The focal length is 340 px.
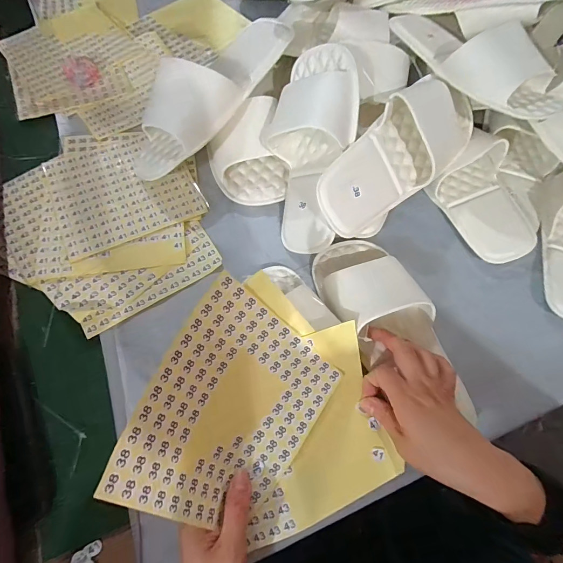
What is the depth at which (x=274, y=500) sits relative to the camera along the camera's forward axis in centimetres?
29.6

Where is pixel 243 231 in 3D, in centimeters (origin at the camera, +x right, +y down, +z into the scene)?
(-4.7, -6.1, 41.8)

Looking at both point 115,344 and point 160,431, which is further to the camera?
point 115,344

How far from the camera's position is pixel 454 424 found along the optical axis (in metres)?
0.279

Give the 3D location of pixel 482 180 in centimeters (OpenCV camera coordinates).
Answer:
(26.1, -13.1, 44.2)

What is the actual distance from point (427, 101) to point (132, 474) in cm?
45.6

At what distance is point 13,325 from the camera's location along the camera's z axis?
371mm

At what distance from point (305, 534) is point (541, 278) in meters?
0.379

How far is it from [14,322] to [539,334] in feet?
1.931

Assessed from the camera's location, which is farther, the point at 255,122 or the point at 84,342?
the point at 255,122

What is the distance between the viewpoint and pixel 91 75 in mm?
504

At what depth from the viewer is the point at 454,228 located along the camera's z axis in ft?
1.403

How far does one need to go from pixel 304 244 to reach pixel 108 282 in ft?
0.752

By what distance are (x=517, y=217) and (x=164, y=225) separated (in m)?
0.431

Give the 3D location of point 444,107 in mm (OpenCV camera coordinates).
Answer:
(186, -199, 390)

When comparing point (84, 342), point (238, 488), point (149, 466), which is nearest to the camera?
point (149, 466)

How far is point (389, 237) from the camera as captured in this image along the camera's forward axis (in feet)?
1.411

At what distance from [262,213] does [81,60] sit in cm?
36.8

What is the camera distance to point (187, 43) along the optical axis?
0.554 m

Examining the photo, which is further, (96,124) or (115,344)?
(96,124)

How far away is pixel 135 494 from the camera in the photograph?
0.215 metres

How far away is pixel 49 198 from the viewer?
424 mm

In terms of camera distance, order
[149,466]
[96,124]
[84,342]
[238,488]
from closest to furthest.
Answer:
[149,466]
[238,488]
[84,342]
[96,124]
